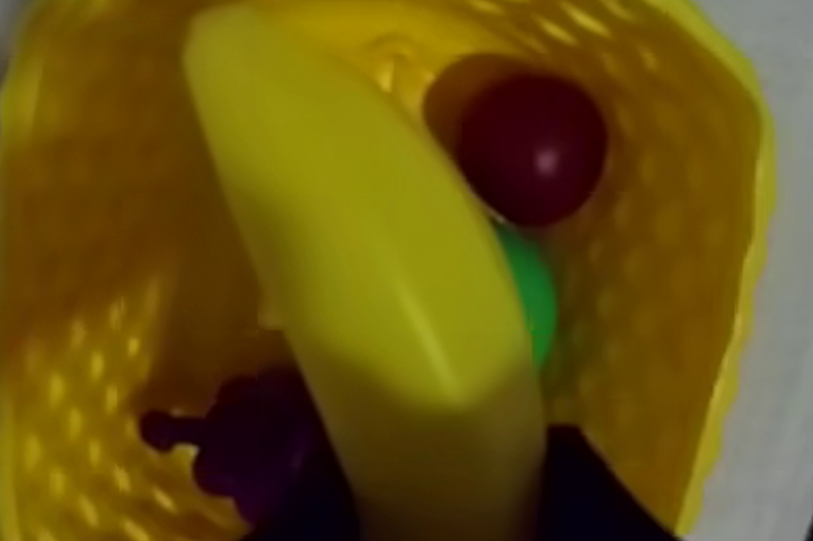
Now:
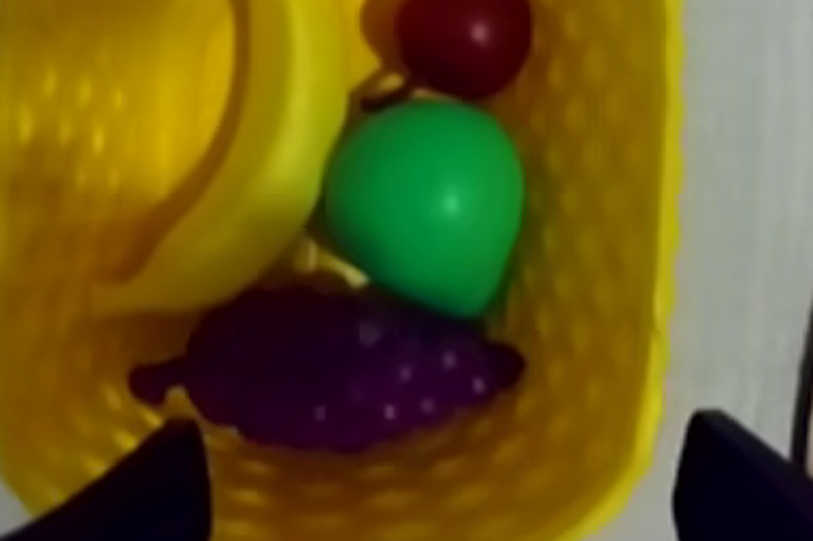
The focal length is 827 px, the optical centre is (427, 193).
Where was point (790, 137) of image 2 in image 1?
out of view
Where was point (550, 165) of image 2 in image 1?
[601, 310]
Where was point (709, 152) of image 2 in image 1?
[770, 282]
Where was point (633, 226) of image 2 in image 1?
[673, 416]
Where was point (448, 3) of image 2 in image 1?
[518, 123]
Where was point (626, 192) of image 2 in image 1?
[673, 379]
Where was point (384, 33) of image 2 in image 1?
[448, 127]
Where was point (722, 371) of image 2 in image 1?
[741, 499]
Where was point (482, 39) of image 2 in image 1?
[549, 168]
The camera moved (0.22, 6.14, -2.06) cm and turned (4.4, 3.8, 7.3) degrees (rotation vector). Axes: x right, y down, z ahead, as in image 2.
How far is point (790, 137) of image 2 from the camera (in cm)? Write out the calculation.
Match in image 1: out of view, so can't triangulate
Depth: about 34.3 cm
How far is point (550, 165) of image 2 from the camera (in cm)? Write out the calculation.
Match in image 1: (601, 310)
Lens distortion: small
Corrected for the turn = (601, 310) rotated by (-4.4, -3.8, -7.3) degrees = (564, 354)
Disparity in y = 354 - 165 = 189 px
Pixels from centre = 354 - 193 = 161 px
Depth = (focal length * move down - pixels from centre * move ahead) / disparity = (827 * 6.14 - 161 * (-2.06)) / 189 = (5077.78 - (-331.66)) / 189 = 5409.44 / 189 = 28.6 cm
